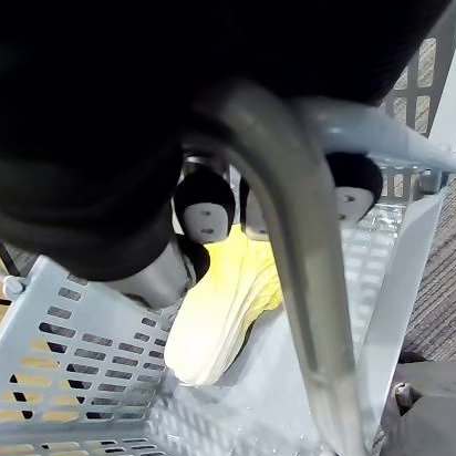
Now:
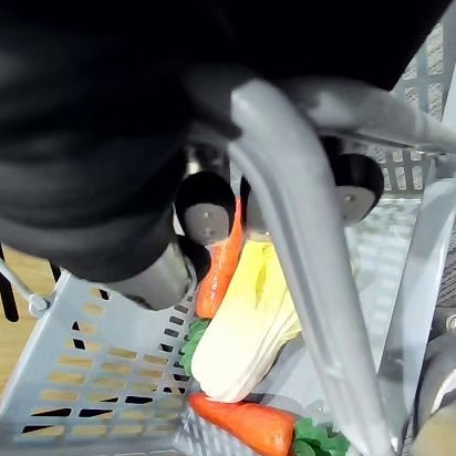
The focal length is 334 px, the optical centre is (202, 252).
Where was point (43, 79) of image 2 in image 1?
on the gripper
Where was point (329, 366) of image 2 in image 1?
on the gripper
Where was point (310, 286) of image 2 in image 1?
moved
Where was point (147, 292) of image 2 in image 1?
on the gripper
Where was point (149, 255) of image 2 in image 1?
on the gripper
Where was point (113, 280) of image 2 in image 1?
on the gripper
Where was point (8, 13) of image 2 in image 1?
on the gripper
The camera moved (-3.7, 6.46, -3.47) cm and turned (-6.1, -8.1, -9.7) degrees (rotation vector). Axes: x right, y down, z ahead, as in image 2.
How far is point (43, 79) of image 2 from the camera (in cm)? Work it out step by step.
Same point in image 1: it moves with the camera, so can't triangulate
Depth ≈ 4.0 cm
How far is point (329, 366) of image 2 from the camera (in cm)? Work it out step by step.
Same point in image 1: it moves with the camera, so can't triangulate
Depth ≈ 7.1 cm
